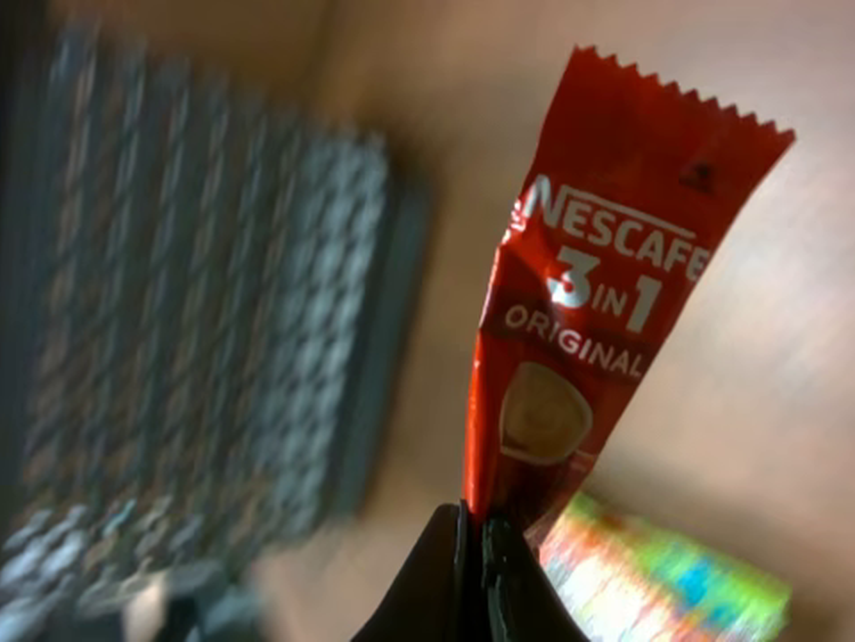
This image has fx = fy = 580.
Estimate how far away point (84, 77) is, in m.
0.304
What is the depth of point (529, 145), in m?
0.353
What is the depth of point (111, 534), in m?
0.370
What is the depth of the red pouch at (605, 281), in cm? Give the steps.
Actual span ≈ 6.2 cm
Opposite edges: (508, 514), (683, 95)
Apparent span = sqrt((683 - 508)^2 + (514 - 95)^2) = 454 px
Distance = focal length * actual span / apparent span = 580 * 6.2 / 454 = 7.9 cm
